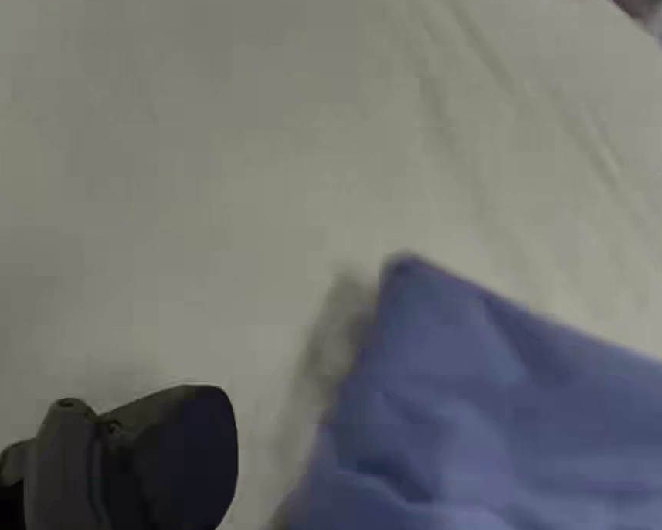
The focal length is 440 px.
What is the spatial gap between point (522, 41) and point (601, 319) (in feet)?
1.003

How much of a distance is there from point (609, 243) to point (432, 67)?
196 mm

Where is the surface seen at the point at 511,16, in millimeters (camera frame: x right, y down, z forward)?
(192, -276, 404)

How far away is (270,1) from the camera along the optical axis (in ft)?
0.897

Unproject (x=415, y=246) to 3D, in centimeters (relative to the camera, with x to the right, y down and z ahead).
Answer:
(4.6, -1.0, 24.2)

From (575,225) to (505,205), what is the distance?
0.219 ft

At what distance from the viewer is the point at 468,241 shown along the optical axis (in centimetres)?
24.8

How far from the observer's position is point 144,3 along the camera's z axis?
0.240 metres

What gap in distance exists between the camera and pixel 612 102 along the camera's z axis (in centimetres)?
41.1

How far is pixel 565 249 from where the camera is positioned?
0.270m

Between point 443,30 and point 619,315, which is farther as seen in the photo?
point 443,30

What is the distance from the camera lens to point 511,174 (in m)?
0.283

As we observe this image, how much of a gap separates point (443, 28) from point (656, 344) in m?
0.319

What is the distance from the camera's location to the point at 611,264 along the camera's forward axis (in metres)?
0.280

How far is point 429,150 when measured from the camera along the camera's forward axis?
26.7 cm

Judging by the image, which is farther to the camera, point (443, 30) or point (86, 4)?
point (443, 30)

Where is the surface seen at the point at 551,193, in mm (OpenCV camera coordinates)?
(160, -50, 290)

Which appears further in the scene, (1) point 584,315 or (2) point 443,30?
(2) point 443,30

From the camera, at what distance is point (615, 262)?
0.283 m

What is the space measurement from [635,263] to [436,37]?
253mm

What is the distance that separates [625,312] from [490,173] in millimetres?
142
